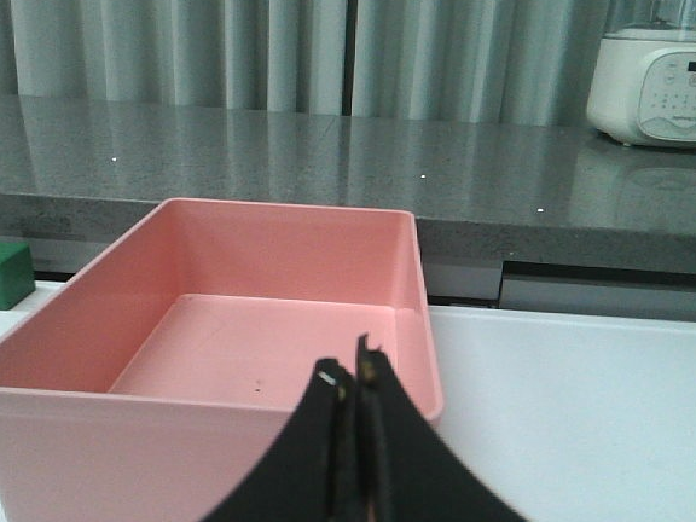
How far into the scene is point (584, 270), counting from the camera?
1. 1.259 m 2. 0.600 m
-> 2. 0.600 m
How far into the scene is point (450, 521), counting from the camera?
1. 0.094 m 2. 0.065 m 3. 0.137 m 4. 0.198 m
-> 2. 0.065 m
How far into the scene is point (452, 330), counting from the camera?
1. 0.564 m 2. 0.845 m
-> 1. 0.564 m
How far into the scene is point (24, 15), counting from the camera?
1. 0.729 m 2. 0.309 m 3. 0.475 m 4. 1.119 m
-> 4. 1.119 m
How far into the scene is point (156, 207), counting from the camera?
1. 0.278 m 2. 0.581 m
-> 2. 0.581 m
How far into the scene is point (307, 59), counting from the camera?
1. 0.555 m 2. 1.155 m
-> 2. 1.155 m
